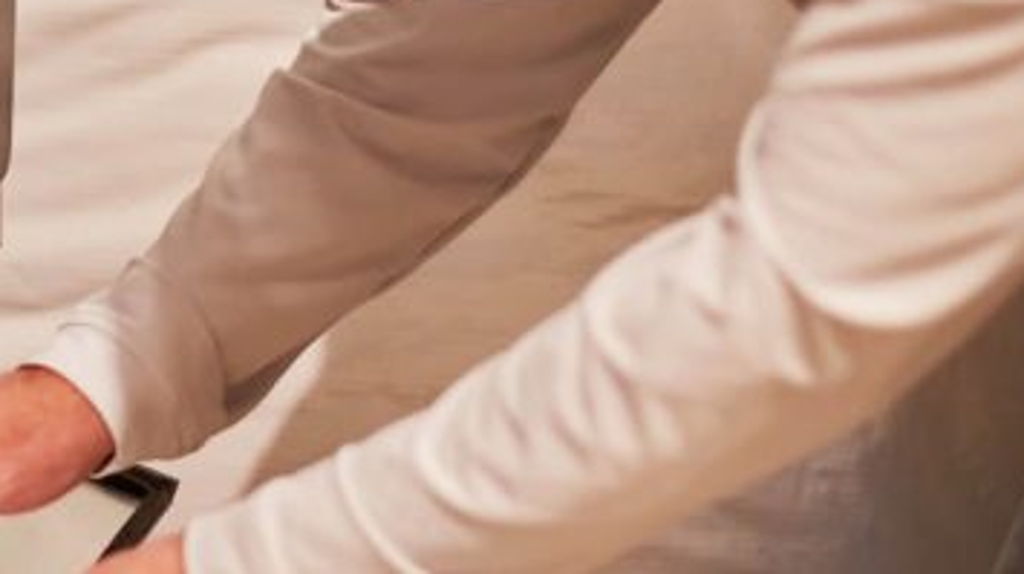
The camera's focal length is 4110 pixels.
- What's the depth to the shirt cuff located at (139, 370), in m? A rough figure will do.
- That's 2.36 meters.
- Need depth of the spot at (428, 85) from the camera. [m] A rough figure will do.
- The spot at (428, 85) sits about 2.40 meters away.
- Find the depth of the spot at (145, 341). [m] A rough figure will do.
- 2.37 meters from the camera.
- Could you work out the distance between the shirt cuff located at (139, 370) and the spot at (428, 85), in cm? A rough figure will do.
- Estimated: 24 centimeters.
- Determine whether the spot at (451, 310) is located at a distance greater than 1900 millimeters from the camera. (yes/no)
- yes
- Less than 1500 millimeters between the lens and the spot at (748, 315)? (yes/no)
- no
